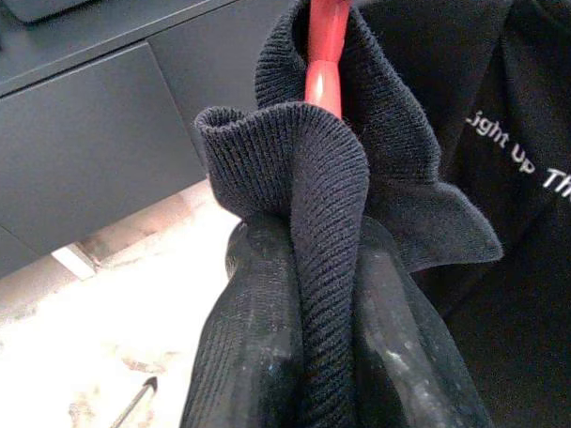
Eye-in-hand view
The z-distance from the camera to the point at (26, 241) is 724 mm.
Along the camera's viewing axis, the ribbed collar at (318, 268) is 63 mm out.
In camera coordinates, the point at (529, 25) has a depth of 183 mm.
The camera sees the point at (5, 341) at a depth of 911 mm.
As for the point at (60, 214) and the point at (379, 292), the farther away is the point at (60, 214).
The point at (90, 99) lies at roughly 598 mm from the camera.
